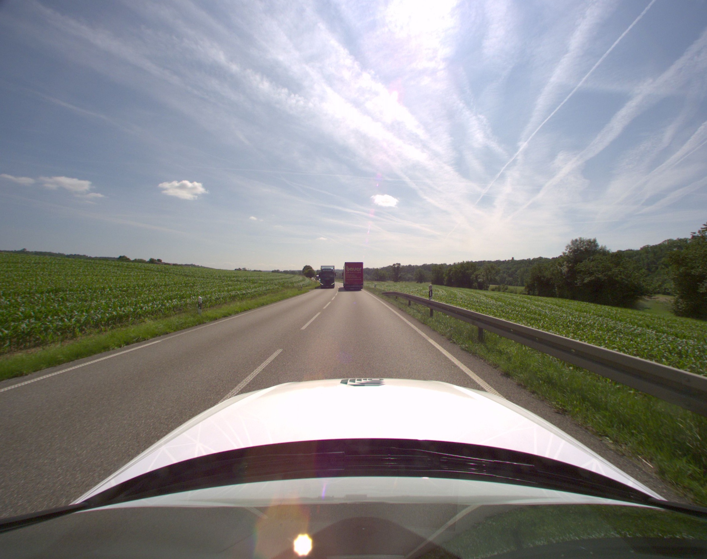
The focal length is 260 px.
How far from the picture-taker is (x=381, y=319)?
32.2 feet

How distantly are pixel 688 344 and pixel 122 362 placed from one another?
68.3ft

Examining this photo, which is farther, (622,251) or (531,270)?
(531,270)

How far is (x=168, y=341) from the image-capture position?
704 centimetres

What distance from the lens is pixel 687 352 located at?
1057 cm

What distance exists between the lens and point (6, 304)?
1271 cm

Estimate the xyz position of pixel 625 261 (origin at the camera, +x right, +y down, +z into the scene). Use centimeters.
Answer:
(4468, -280, 4432)

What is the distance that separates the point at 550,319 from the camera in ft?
60.6

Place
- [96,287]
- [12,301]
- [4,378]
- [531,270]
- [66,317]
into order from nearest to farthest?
[4,378] → [66,317] → [12,301] → [96,287] → [531,270]

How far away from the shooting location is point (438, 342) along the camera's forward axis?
6.23 m

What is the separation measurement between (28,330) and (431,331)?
13.3 m

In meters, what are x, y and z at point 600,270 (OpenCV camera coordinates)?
(40.85, -1.32, 44.67)

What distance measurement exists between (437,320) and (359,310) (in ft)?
16.1

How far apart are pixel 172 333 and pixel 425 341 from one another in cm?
750

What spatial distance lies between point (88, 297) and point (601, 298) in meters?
65.4

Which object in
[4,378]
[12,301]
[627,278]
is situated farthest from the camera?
[627,278]

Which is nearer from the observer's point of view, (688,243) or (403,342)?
(403,342)

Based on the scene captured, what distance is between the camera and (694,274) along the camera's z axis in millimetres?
28560

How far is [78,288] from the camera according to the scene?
57.3 feet

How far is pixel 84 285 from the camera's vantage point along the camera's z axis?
20484 millimetres

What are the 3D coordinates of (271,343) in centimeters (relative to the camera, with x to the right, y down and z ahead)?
(-208, 155, 632)

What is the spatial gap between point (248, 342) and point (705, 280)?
40952 millimetres

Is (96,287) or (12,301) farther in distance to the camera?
(96,287)
